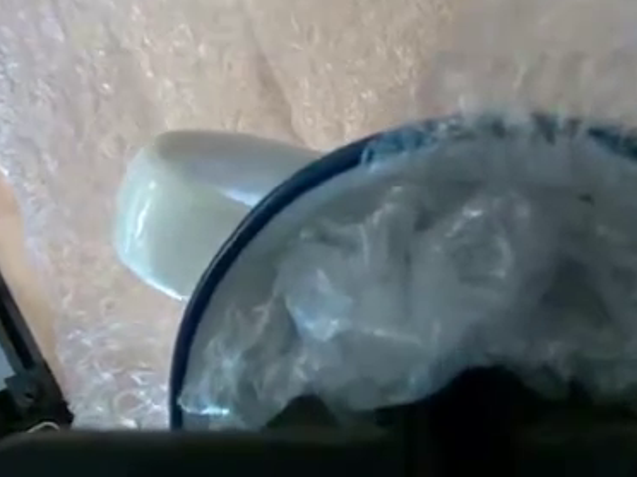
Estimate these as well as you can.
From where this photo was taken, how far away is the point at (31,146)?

20.1 cm

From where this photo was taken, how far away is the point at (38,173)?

20.3 cm

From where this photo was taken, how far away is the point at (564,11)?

13.0 cm

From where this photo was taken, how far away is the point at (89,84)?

18.6 cm

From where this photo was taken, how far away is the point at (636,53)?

12.6 cm

